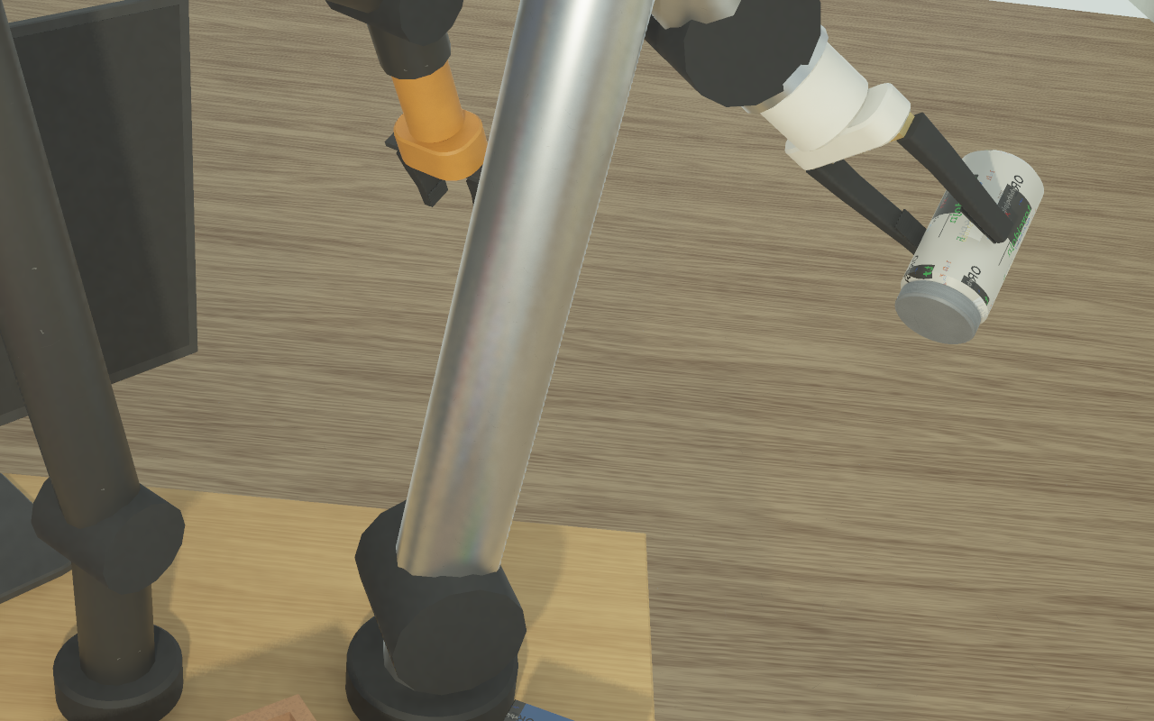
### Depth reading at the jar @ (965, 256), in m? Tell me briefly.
Approximately 1.115 m.

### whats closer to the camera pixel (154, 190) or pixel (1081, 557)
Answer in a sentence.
Pixel (154, 190) is the nearer one.

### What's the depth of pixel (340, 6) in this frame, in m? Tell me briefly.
About 1.098 m.

